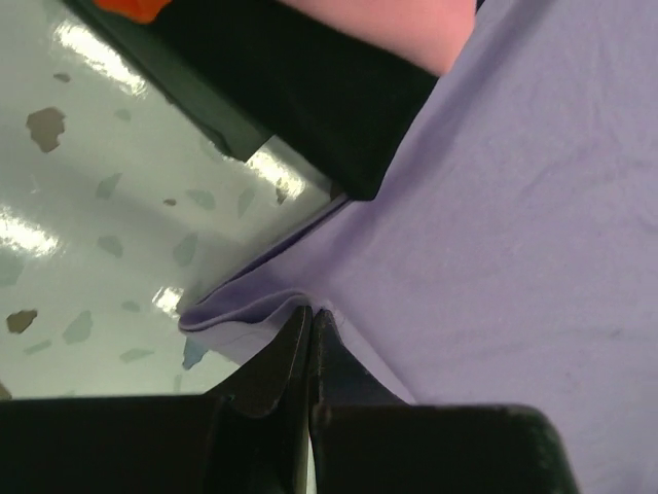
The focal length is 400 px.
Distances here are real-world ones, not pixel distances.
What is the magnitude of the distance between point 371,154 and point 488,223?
12.4 cm

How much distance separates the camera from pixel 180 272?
18.9 centimetres

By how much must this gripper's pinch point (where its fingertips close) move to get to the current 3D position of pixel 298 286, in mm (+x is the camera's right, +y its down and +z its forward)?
(-12, -5, 71)

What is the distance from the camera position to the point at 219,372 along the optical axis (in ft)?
0.693

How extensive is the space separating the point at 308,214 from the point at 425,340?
0.400 ft

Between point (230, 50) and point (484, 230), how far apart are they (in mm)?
190

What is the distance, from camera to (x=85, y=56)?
15.3 cm

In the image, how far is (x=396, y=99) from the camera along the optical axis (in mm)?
172

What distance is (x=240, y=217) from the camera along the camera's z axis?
0.194 m

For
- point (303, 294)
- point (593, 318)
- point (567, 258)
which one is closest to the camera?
point (303, 294)

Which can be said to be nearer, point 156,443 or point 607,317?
point 156,443

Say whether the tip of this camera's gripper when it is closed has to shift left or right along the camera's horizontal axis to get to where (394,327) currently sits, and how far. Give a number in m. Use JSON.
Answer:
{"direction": "right", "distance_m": 0.045}

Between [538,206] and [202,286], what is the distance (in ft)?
0.738

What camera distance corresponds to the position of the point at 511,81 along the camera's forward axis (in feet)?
0.780

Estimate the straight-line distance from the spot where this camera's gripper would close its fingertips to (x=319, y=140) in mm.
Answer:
69

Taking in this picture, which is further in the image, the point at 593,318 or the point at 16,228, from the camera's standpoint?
the point at 593,318

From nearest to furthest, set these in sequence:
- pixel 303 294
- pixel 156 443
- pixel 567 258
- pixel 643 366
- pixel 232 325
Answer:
1. pixel 156 443
2. pixel 232 325
3. pixel 303 294
4. pixel 567 258
5. pixel 643 366

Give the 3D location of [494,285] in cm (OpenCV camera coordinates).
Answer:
(11.0, 2.4, 27.8)

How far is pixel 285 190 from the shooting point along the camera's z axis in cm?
20.0

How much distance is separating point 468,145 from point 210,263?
161 millimetres

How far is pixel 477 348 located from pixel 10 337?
27.1 cm

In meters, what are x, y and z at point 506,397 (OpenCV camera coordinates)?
(0.136, 0.118, 0.318)

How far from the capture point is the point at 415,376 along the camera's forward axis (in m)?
0.273

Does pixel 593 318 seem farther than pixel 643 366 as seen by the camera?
No

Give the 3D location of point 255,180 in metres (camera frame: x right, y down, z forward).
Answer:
(-0.038, -0.033, 0.192)

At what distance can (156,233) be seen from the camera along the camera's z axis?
0.180 m

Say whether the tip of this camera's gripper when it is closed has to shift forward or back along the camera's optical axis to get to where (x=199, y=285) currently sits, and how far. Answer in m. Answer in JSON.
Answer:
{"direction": "forward", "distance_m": 0.047}
